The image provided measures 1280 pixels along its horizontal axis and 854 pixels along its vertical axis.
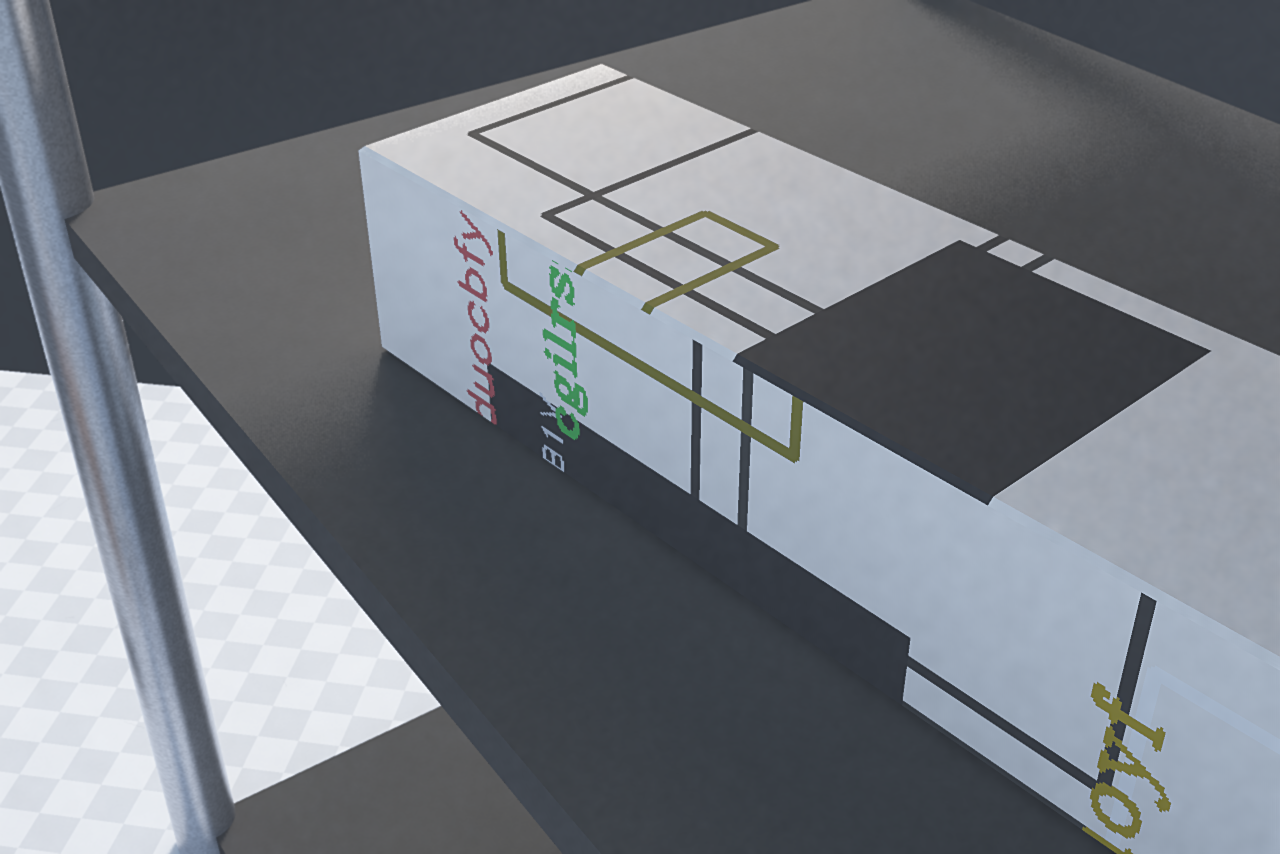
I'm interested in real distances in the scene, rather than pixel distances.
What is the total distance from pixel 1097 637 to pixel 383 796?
29.0 cm

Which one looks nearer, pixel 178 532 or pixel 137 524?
pixel 137 524

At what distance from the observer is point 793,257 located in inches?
8.31

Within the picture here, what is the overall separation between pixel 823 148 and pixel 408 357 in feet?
0.374

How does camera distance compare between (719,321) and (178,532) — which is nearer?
(719,321)

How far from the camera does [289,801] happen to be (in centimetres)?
41.6

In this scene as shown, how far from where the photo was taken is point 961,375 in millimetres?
187

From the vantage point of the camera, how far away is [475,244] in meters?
0.226

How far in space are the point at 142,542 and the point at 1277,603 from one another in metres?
0.262

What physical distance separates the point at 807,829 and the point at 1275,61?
0.556 meters

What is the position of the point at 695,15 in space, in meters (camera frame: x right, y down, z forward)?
(0.024, -0.177, 0.668)

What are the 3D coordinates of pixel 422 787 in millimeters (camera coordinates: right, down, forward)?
(-59, 97, 420)

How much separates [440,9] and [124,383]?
39.8 cm

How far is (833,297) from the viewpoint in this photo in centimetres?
20.2

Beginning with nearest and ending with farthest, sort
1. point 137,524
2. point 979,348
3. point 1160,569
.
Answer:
point 1160,569 → point 979,348 → point 137,524

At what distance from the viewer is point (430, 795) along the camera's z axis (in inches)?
16.44

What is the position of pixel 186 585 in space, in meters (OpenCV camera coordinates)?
(-0.146, 0.051, 0.502)

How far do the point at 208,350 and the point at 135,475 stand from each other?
89 millimetres

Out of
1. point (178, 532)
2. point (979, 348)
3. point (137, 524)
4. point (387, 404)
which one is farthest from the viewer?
point (178, 532)

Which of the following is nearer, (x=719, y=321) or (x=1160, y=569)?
(x=1160, y=569)

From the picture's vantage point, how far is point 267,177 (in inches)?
12.48

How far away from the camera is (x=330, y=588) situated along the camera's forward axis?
50.0cm

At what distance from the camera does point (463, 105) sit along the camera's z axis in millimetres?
346
